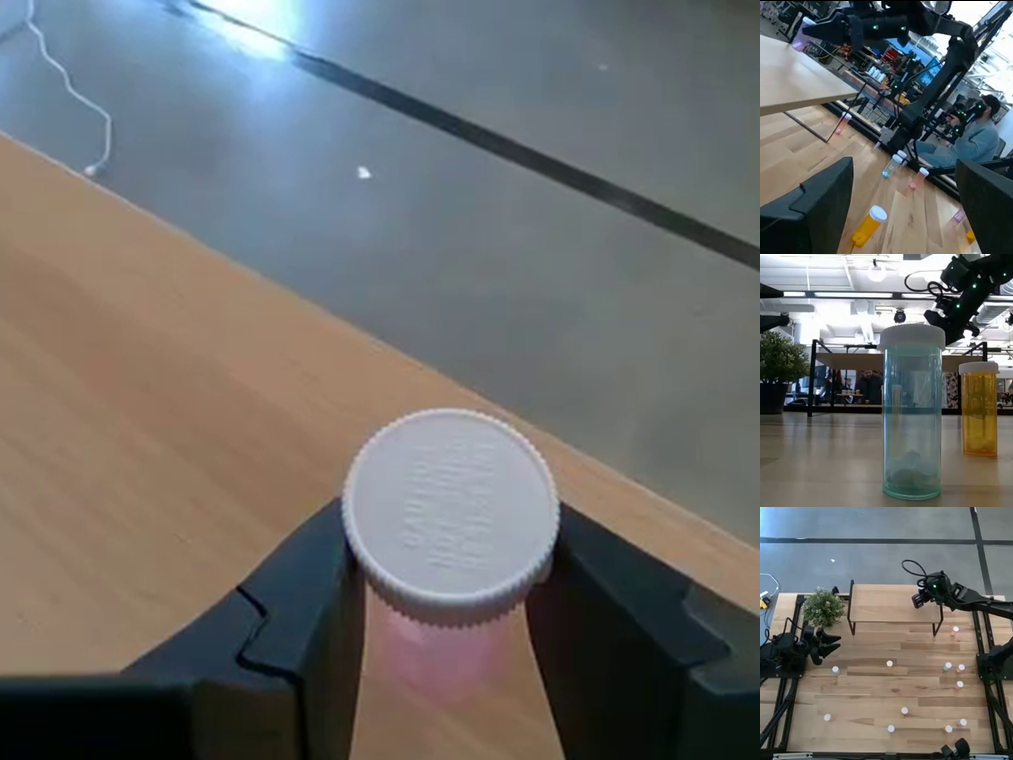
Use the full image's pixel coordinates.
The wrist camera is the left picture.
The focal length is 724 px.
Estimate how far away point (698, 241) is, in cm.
163.5
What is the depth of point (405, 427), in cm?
9.1
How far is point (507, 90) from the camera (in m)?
1.905
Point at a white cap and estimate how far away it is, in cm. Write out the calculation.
Location: (452, 511)
Edge pixels: (343, 517), (558, 517)
Apparent size = 558 - 343 = 215 px
Physical size ~ 2.5 cm
Depth = focal length * physical size / apparent size = 724 * 2.5 / 215 = 8.4 cm
